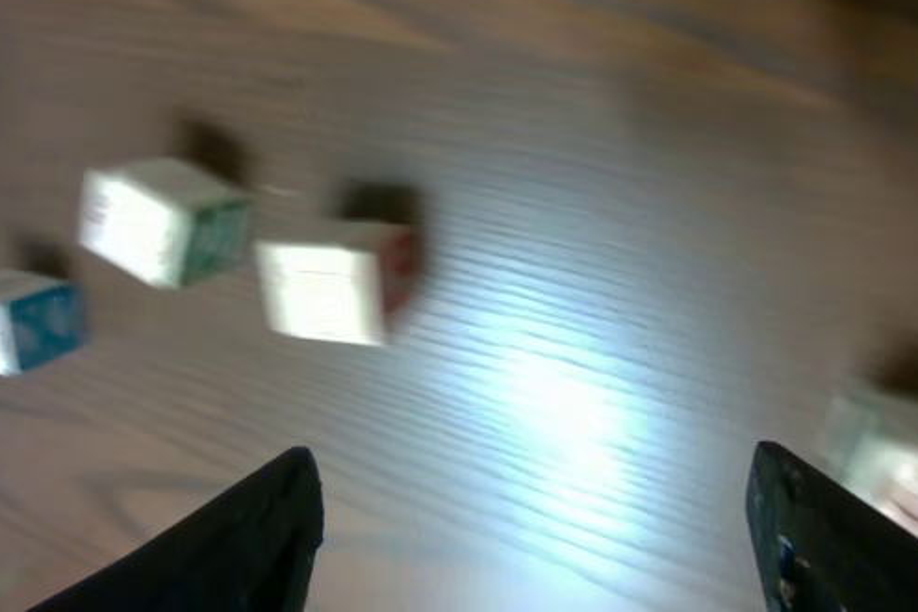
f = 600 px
By how much should the gripper move forward to bring its tips level with the white-faced block at (12,312)? A rough figure will do.
5 inches from the fingertips.
gripper has to go right for the white-faced block at (12,312)? Reply YES or NO.
NO
